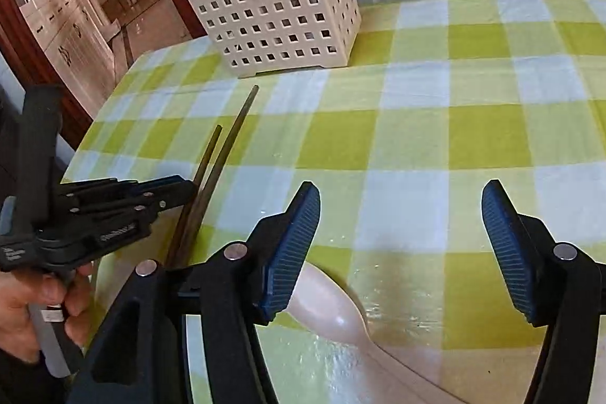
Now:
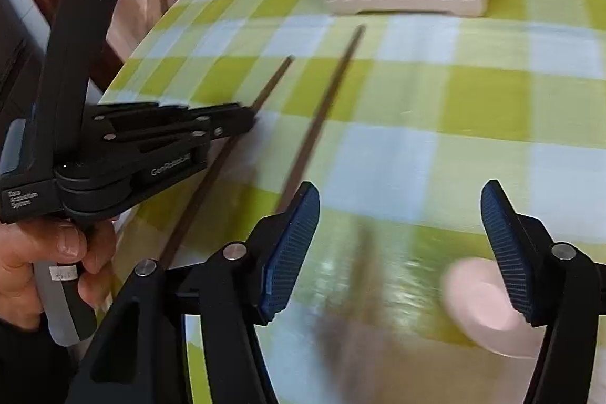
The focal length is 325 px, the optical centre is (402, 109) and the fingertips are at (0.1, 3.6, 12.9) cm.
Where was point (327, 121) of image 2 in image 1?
[224, 166]
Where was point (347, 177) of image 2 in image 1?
[233, 207]
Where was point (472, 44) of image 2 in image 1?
[334, 92]
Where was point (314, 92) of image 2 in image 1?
[218, 145]
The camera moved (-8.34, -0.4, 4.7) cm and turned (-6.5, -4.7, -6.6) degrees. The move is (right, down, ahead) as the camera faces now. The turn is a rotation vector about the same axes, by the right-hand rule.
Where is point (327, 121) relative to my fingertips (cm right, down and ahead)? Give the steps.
Same point in image 1: (224, 166)
Lens distortion: too large to triangulate
Estimated depth ~ 21.0 cm
Right of the camera = (x - centre x) * depth / focal length = (327 - 402) * 21.0 / 325 = -4.8 cm
Down from the camera = (y - centre y) * depth / focal length = (121 - 109) * 21.0 / 325 = 0.8 cm
From the fingertips = (right, down, depth) - fingertips = (-4.8, 0.8, 21.0) - (0.1, 3.6, 12.9) = (-4.9, -2.8, 8.1) cm
Between the fingers? no
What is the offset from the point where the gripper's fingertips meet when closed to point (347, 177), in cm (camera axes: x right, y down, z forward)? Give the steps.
Same point in image 1: (233, 207)
Lens distortion: too large to triangulate
Estimated depth ~ 18.2 cm
Right of the camera ~ -3.2 cm
Down from the camera ~ 3.9 cm
From the fingertips = (right, down, depth) - fingertips = (-3.2, 3.9, 18.2) - (0.1, 3.6, 12.9) = (-3.3, 0.3, 5.3) cm
Between the fingers? no
